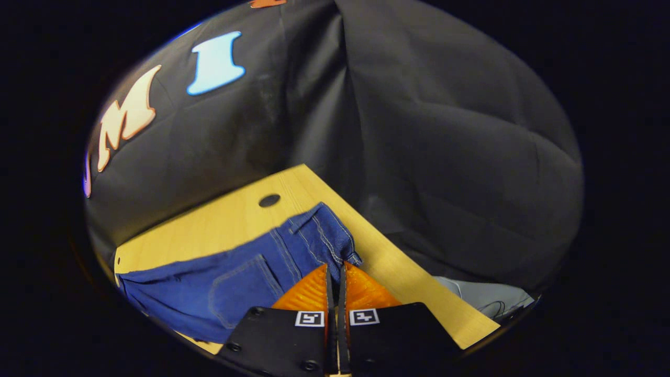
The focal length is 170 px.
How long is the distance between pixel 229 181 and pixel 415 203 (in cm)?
61.5

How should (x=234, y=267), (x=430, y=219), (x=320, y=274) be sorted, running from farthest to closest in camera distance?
(x=430, y=219), (x=234, y=267), (x=320, y=274)

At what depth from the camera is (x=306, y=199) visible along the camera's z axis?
0.352m

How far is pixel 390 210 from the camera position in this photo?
0.679m

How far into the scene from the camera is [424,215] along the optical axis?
554mm

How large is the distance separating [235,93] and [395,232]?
76.3 cm

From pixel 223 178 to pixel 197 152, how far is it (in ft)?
0.355

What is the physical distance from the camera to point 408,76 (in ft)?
1.150

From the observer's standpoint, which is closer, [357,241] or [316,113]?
[357,241]

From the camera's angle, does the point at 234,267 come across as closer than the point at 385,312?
No

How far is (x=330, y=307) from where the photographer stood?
74 millimetres

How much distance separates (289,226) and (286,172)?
0.266 m

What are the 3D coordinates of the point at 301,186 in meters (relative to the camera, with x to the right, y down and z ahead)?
(-0.084, -0.016, 0.403)

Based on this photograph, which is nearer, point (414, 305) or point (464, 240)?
point (414, 305)

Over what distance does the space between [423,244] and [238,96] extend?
81.7 cm

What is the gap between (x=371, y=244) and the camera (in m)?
0.232

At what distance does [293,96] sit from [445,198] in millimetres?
585

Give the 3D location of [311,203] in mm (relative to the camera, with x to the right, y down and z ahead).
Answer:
(-48, 27, 336)

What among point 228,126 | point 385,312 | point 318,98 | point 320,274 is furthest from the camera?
point 318,98

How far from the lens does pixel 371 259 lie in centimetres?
20.8

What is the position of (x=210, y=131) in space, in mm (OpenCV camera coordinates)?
(-287, -160, 278)

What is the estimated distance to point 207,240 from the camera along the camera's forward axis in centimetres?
25.3

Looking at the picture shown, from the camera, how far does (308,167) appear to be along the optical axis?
1.629 ft
